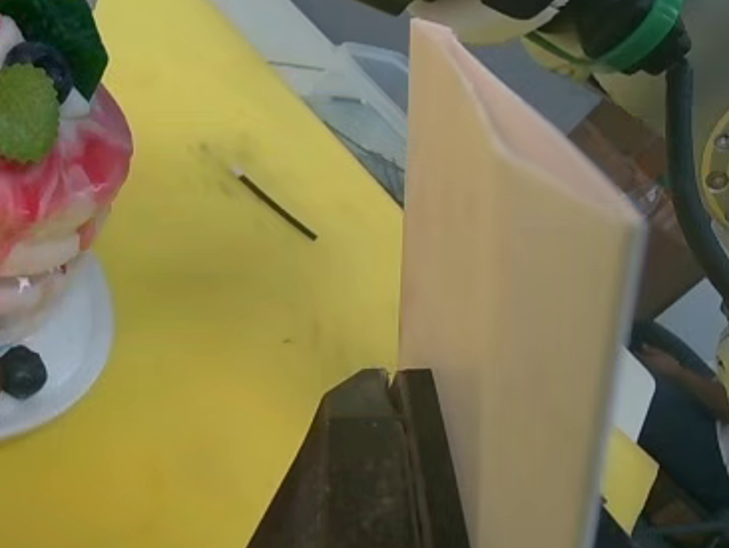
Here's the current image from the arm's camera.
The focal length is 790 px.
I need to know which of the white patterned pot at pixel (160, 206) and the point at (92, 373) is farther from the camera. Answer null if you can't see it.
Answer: null
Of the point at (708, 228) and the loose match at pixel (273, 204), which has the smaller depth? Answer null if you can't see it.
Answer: point at (708, 228)
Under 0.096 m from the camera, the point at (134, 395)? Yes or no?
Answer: No.
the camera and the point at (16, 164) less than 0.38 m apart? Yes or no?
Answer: Yes.
